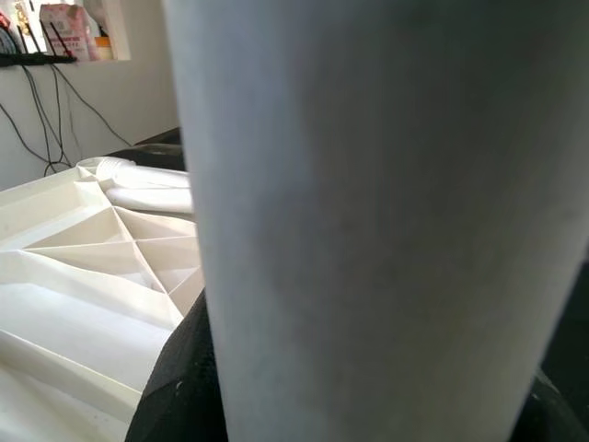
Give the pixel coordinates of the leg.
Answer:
[368,231]

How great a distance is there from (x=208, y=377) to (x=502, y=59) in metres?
0.063

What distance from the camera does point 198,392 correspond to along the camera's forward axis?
0.061 meters

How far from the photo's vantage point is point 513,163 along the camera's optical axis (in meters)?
0.045

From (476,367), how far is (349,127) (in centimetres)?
4.3

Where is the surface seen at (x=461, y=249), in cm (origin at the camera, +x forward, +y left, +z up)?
(4.9, -2.2, -0.4)

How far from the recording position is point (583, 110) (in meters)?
0.044

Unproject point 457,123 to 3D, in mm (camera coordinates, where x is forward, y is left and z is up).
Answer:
(43, -19, 11)

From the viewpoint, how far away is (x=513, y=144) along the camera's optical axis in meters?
0.044

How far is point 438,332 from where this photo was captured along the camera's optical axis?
5.3 centimetres

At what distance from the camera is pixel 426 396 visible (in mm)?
58

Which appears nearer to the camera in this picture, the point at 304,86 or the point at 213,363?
the point at 304,86

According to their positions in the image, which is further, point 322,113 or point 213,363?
point 213,363

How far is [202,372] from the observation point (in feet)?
0.206

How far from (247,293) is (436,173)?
0.104ft

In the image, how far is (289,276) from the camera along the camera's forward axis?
5.3 cm
